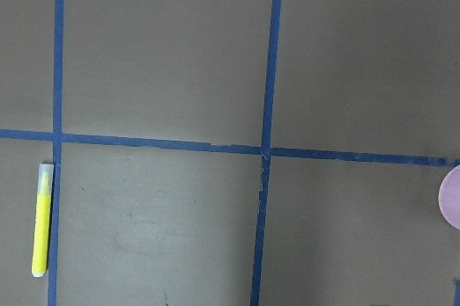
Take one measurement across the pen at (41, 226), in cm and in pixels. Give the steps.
Physical size ≈ 13.3 cm
Edge pixels: (38, 276), (46, 163)
Size in pixels = √((46 − 38)² + (276 − 163)²) = 113 px
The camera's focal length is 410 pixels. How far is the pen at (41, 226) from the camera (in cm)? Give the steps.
Distance = focal length × physical size / size in pixels = 410 × 13.3 / 113 = 48.3 cm
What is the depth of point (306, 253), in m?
0.481
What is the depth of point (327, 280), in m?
0.484
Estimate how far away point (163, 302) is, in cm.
48.9
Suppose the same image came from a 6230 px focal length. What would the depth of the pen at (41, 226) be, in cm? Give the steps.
Distance = focal length × physical size / size in pixels = 6230 × 13.3 / 113 = 733.3 cm
